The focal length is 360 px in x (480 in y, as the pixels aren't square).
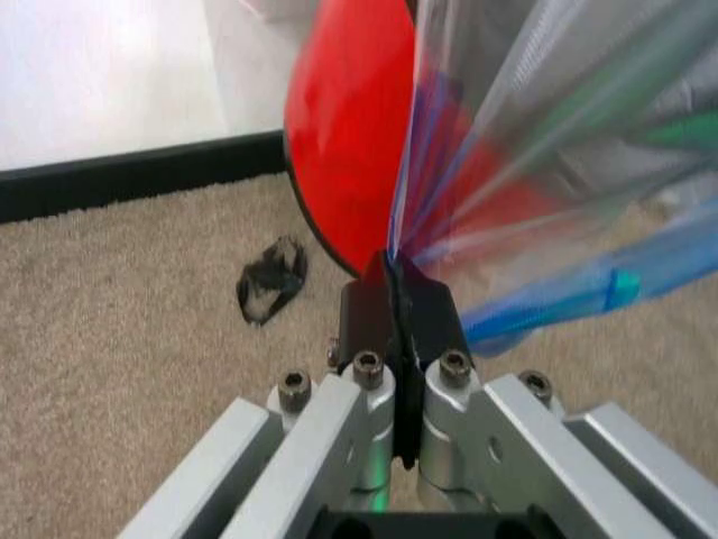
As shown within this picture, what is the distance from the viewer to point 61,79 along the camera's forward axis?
33.3 cm

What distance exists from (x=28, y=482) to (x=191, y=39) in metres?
0.32

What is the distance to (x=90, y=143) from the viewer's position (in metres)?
0.37

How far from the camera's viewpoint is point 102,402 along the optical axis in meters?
0.34

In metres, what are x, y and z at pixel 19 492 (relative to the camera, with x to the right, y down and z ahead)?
(-0.275, 0.135, 0.295)

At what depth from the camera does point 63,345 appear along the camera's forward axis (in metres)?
0.35

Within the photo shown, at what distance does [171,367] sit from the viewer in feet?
1.18

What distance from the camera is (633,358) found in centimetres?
48.5

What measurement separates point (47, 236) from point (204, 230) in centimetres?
16.6

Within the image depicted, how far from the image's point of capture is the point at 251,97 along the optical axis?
16.08 inches

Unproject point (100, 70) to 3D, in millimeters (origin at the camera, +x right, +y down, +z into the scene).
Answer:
(-241, -141, 340)

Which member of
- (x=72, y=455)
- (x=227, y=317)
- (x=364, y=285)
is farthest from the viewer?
(x=227, y=317)

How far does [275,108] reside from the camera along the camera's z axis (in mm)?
424

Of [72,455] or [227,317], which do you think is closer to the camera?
[72,455]

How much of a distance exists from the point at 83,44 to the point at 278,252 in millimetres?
233

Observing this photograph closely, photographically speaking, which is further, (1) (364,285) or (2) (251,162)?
(2) (251,162)

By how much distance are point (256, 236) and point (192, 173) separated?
94 mm

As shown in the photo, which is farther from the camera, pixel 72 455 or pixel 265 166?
pixel 265 166

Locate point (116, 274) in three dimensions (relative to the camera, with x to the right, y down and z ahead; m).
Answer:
(-0.266, 0.003, 0.399)

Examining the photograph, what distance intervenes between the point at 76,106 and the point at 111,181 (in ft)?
0.23

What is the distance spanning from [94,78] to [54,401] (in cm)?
22.8

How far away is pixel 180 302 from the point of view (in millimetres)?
396

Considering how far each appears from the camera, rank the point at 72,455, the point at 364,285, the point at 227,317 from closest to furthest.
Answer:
the point at 364,285
the point at 72,455
the point at 227,317
